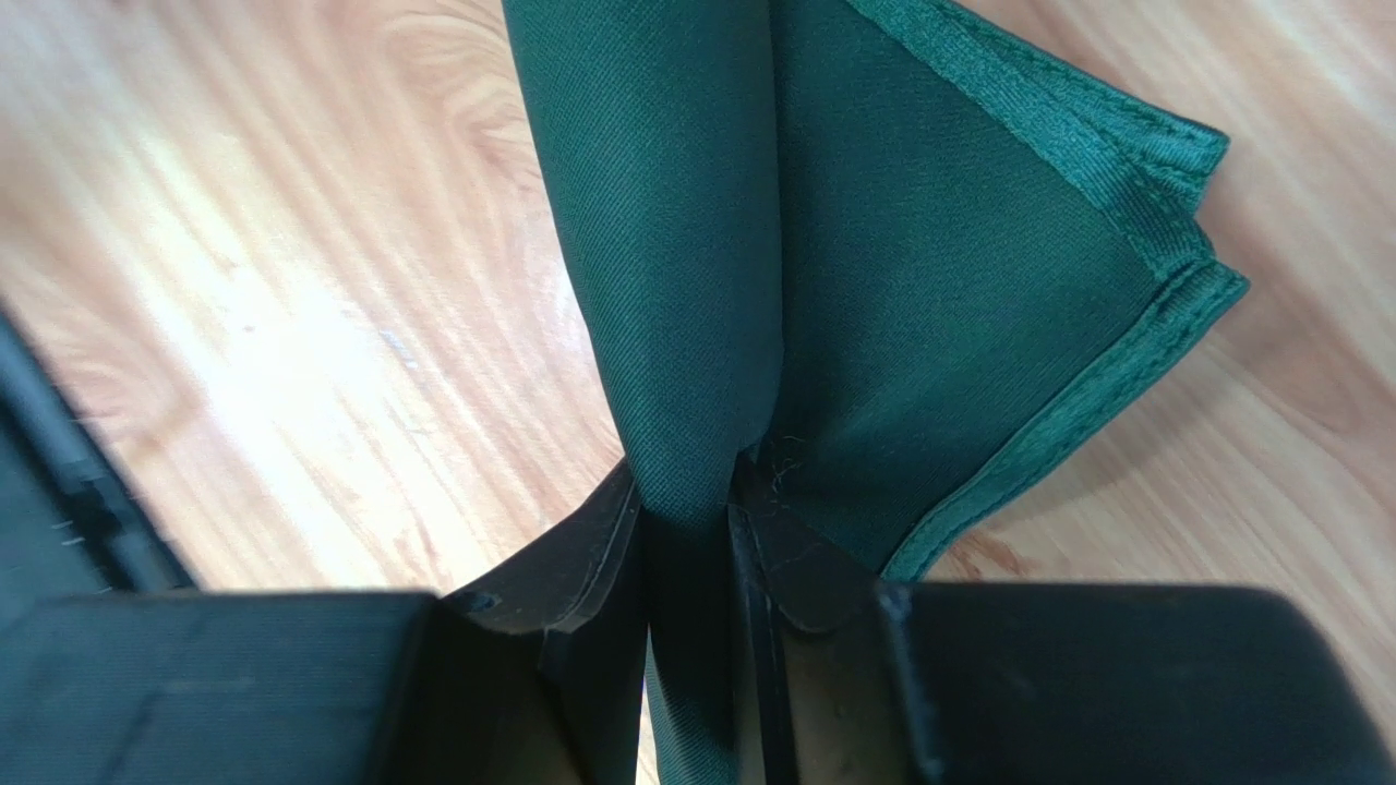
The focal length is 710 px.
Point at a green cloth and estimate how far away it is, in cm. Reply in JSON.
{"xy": [899, 276], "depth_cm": 13.3}
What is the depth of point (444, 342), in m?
0.175
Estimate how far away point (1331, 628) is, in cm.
12.2
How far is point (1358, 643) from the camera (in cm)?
12.2
